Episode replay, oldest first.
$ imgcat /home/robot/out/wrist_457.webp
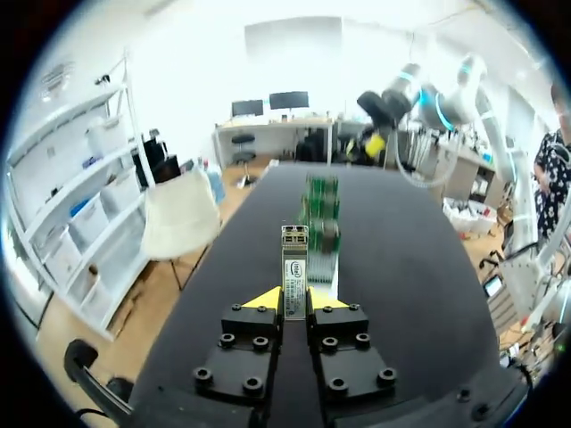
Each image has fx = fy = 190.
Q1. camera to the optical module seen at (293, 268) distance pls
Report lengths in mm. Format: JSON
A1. {"answer_mm": 114}

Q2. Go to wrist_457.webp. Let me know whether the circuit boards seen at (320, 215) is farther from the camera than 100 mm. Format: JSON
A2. {"answer": true}

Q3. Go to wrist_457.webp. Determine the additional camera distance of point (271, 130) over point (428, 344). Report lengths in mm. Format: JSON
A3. {"answer_mm": 2716}

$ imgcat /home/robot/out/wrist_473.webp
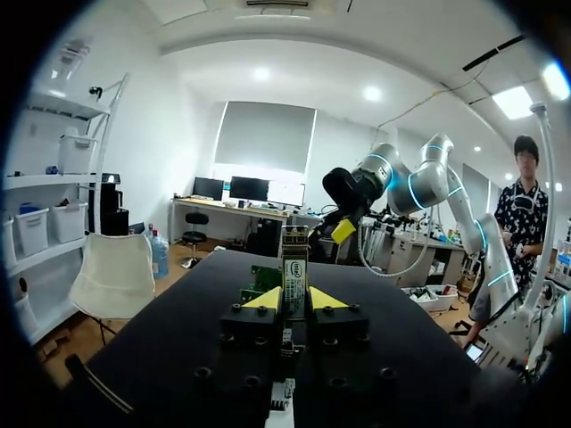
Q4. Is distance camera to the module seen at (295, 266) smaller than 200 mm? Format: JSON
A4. {"answer": true}

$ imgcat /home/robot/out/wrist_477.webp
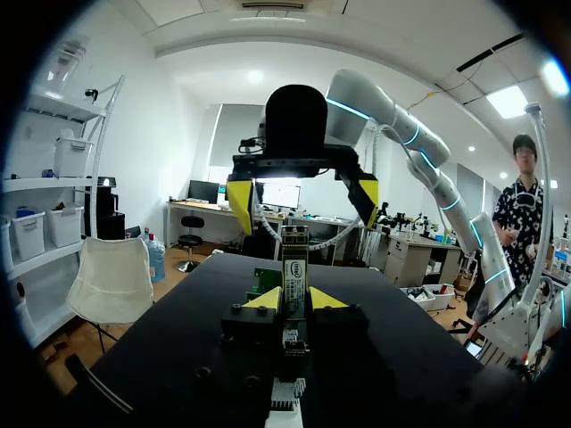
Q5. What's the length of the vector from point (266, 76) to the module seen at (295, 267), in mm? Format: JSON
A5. {"answer_mm": 2667}

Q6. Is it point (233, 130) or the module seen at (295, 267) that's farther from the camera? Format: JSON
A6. {"answer": "point (233, 130)"}

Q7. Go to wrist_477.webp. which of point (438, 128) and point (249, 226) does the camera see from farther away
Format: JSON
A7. {"answer": "point (438, 128)"}

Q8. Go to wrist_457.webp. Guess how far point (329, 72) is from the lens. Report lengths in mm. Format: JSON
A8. {"answer_mm": 2221}

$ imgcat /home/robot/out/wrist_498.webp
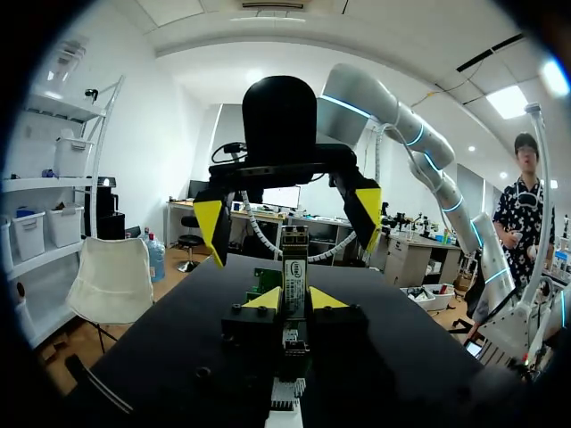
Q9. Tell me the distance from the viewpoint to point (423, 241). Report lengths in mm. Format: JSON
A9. {"answer_mm": 1930}

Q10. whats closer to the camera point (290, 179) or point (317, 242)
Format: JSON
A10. {"answer": "point (290, 179)"}

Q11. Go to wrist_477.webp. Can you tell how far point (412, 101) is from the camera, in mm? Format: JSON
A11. {"answer_mm": 1762}

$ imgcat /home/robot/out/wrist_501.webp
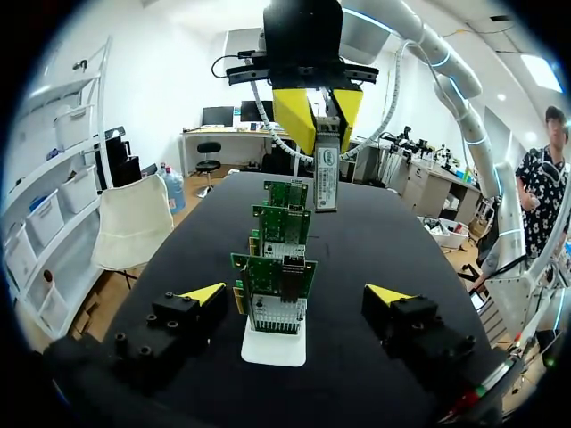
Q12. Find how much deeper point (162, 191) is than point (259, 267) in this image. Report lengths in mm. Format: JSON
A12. {"answer_mm": 809}

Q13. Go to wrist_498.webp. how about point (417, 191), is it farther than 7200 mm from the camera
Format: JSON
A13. {"answer": false}

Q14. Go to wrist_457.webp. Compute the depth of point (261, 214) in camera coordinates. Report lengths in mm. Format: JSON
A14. {"answer_mm": 532}

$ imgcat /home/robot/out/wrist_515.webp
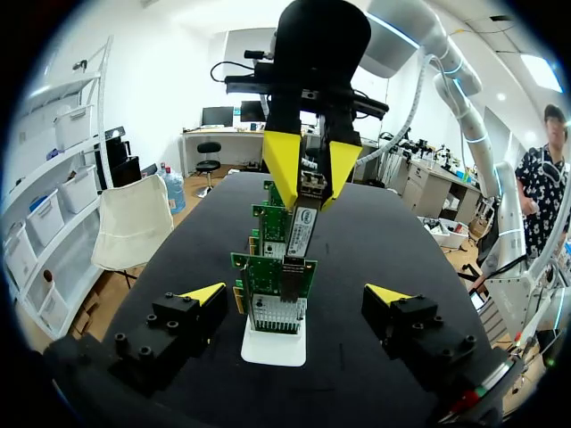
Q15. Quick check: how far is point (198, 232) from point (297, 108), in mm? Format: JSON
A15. {"answer_mm": 354}

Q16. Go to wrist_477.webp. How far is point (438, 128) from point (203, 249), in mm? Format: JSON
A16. {"answer_mm": 4330}

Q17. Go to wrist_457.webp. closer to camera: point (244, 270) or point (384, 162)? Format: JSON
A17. {"answer": "point (244, 270)"}

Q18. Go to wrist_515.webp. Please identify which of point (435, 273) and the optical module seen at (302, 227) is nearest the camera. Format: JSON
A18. {"answer": "optical module seen at (302, 227)"}

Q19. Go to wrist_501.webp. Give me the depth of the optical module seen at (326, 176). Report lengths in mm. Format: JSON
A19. {"answer_mm": 102}

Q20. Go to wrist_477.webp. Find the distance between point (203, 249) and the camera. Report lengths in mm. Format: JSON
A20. {"answer_mm": 2712}

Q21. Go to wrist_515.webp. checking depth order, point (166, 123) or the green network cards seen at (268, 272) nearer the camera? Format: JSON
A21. {"answer": "green network cards seen at (268, 272)"}

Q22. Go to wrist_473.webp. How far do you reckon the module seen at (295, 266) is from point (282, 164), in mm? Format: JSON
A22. {"answer_mm": 3036}

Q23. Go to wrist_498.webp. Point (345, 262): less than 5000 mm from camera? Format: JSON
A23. {"answer": true}

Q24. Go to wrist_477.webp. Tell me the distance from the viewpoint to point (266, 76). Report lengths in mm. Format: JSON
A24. {"answer_mm": 1940}

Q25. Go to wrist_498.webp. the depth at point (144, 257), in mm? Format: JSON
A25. {"answer_mm": 845}

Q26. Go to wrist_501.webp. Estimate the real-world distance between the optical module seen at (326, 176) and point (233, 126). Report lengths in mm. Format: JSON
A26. {"answer_mm": 3211}

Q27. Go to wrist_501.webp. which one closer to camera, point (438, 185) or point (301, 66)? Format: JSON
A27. {"answer": "point (301, 66)"}

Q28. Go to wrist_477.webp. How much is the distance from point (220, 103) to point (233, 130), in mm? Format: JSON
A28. {"answer_mm": 669}

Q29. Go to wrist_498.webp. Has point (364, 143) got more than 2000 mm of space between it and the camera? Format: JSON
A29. {"answer": true}

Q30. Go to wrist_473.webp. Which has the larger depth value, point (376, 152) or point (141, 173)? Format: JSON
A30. {"answer": "point (141, 173)"}

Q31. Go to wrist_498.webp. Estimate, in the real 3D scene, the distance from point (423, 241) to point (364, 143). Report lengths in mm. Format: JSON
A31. {"answer_mm": 1979}

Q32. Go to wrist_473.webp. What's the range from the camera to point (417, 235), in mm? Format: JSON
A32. {"answer_mm": 2090}

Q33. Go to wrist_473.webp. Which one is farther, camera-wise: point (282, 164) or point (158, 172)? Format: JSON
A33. {"answer": "point (282, 164)"}

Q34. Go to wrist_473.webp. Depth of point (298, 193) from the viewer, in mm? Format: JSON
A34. {"answer_mm": 2885}

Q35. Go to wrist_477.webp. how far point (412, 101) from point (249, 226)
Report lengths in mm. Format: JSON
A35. {"answer_mm": 2766}

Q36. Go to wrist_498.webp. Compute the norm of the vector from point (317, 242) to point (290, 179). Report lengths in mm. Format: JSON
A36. {"answer_mm": 2651}

